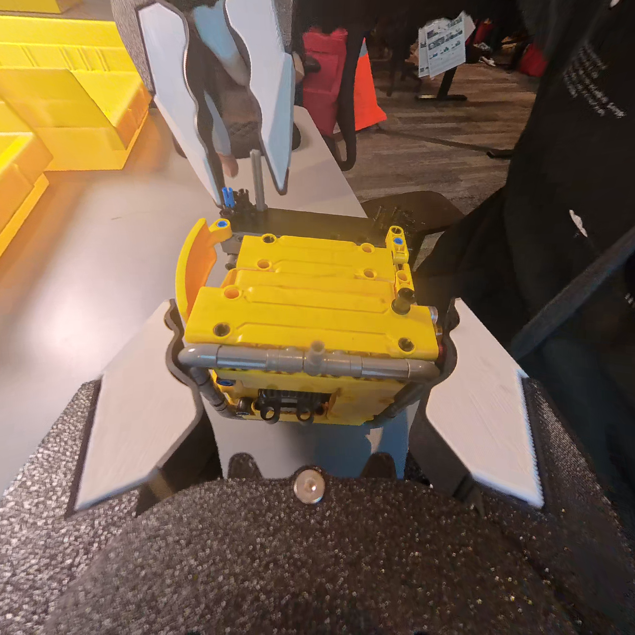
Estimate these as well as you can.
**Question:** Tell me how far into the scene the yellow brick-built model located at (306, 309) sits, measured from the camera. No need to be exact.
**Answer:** The yellow brick-built model located at (306, 309) sits about 4 inches away.

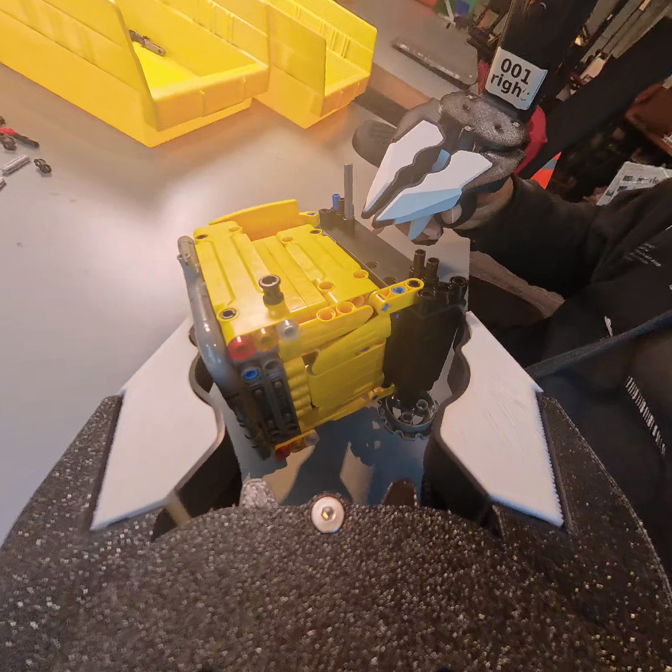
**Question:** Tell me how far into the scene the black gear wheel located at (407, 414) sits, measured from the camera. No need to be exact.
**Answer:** The black gear wheel located at (407, 414) sits about 6 inches away.

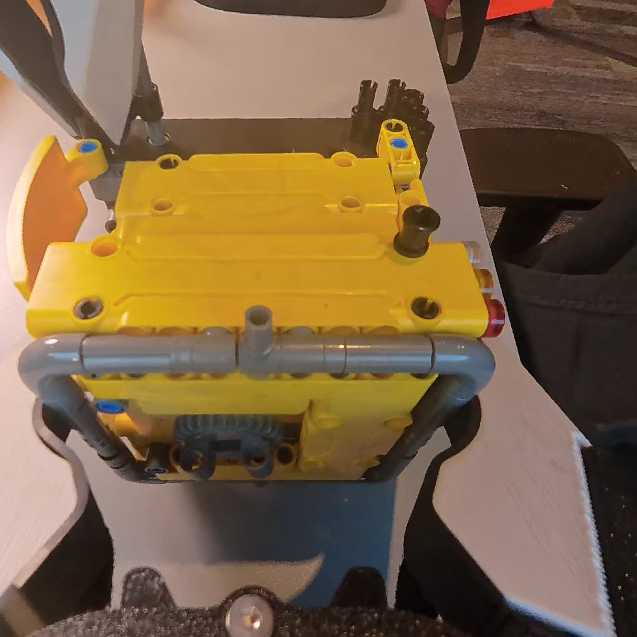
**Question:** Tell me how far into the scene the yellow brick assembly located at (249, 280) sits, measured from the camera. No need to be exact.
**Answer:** The yellow brick assembly located at (249, 280) sits about 3 inches away.

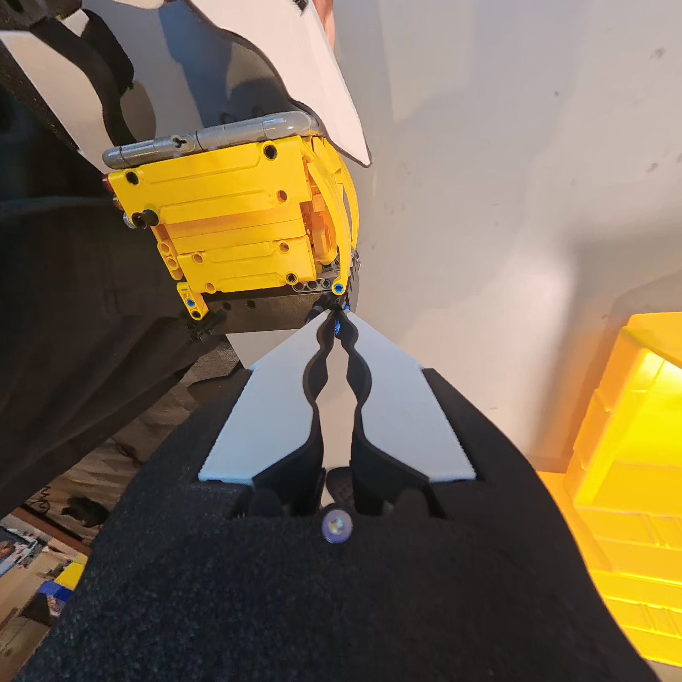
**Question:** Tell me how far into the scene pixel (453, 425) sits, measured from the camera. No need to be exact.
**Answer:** Pixel (453, 425) sits about 3 inches away.

